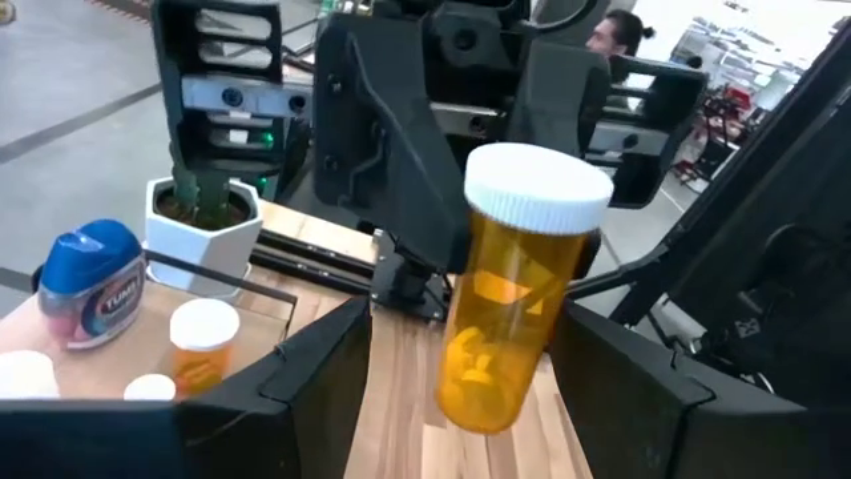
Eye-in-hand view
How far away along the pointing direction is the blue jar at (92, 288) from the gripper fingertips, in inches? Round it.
The blue jar at (92, 288): 7 in.
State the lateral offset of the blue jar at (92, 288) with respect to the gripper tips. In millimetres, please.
I'd say 248 mm to the left.
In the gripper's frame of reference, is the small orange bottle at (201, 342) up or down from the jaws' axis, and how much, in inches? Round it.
It's 4 in down.
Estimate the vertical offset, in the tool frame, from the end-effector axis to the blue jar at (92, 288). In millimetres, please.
It's 77 mm down in the gripper's frame.
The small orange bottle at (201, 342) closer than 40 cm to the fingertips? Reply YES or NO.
YES.
